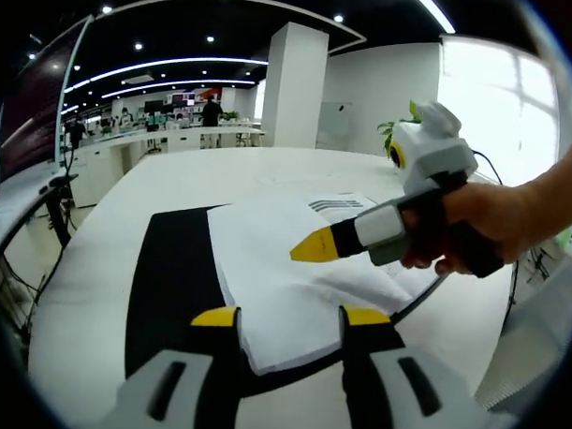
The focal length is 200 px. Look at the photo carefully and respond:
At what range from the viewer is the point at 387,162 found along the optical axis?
1.16m

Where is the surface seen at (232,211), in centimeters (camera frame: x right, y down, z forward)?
(-9.5, -0.6, 34.3)

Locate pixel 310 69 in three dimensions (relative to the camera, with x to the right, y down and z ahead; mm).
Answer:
(351, -2178, 2365)

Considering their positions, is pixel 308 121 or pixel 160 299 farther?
pixel 308 121

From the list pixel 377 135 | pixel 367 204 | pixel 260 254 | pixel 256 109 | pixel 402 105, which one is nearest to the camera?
pixel 260 254

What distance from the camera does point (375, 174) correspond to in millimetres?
754

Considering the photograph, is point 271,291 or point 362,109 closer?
point 271,291

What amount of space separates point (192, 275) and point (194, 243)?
6.6 cm

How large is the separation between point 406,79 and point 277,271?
122.11 inches

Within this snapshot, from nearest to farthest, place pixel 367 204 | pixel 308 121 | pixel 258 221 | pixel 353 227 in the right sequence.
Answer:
pixel 353 227 → pixel 258 221 → pixel 367 204 → pixel 308 121

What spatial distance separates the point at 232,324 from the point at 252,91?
736.9 centimetres

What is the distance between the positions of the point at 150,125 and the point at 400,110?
5631mm

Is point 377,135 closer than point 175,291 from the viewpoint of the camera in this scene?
No

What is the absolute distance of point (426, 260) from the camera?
134mm

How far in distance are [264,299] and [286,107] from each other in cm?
286.6

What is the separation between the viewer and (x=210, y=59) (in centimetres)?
343.5

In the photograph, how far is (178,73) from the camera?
430.4cm

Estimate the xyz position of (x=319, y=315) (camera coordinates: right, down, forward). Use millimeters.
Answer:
(31, 95, 167)

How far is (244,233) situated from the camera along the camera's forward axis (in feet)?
0.93

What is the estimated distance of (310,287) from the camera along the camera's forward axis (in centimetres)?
19.9

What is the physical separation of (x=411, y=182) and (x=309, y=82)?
10.029 feet

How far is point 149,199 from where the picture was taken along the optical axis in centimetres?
36.6

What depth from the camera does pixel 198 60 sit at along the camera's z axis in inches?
132.02
